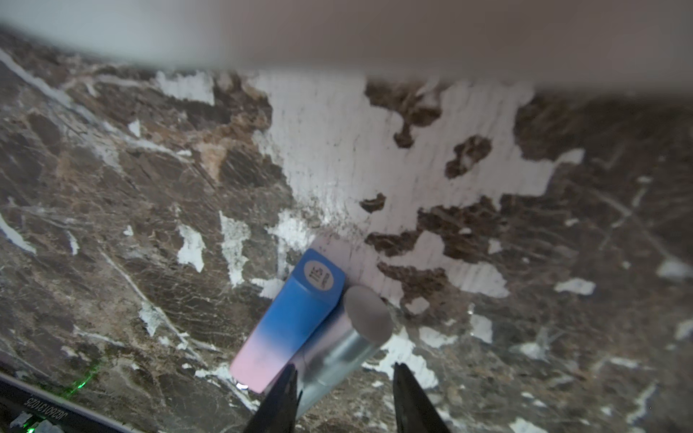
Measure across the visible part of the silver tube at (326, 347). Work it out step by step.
Real size ≈ 1.9 cm
Endpoints: (313, 334), (351, 371)
Apparent size = √((351 - 313)² + (371 - 334)²) = 53 px
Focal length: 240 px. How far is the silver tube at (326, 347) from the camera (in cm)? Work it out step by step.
Distance from the camera = focal length × real size / apparent size = 240 × 1.9 / 53 = 8.6 cm
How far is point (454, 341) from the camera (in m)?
0.104
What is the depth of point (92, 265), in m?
0.140
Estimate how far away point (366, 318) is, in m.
0.090
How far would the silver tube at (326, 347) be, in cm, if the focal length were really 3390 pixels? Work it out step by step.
Distance from the camera = focal length × real size / apparent size = 3390 × 1.9 / 53 = 121.5 cm
